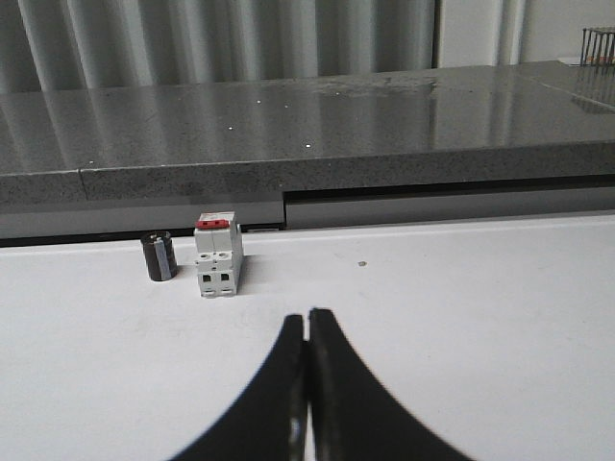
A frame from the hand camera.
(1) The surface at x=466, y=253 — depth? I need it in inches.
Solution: 20.3
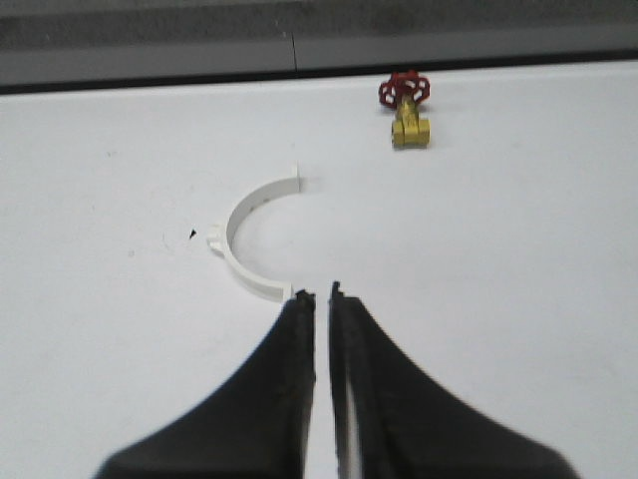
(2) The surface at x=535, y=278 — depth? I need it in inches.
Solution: 14.4
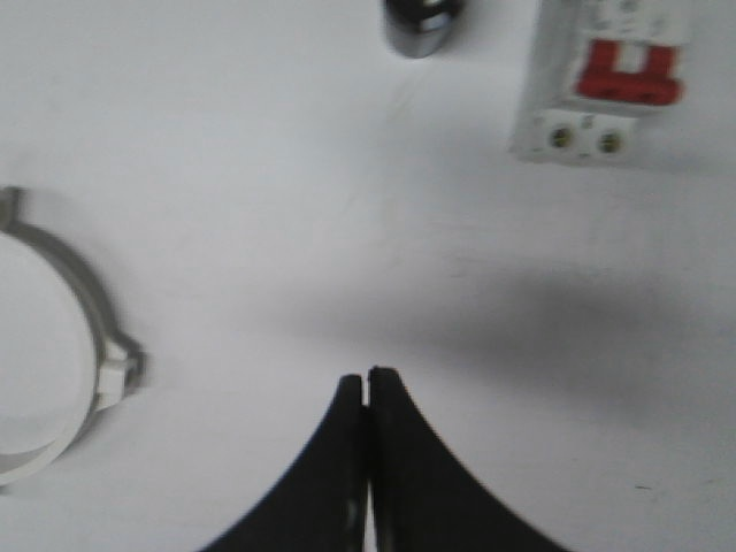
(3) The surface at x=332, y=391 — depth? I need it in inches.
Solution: 10.6
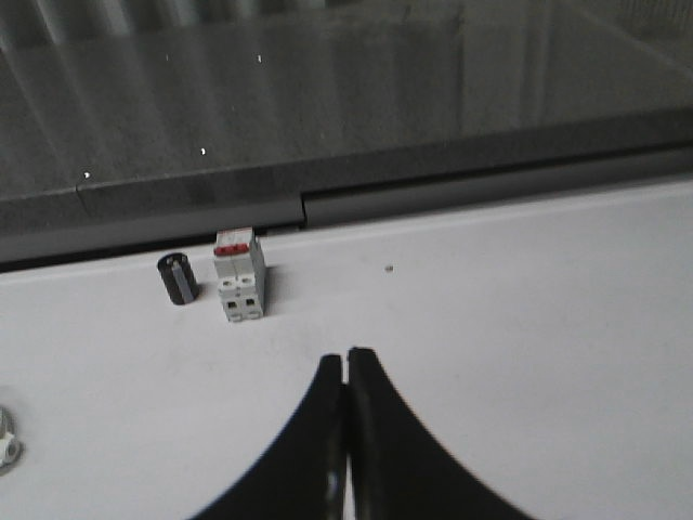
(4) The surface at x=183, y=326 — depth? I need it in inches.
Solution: 20.4
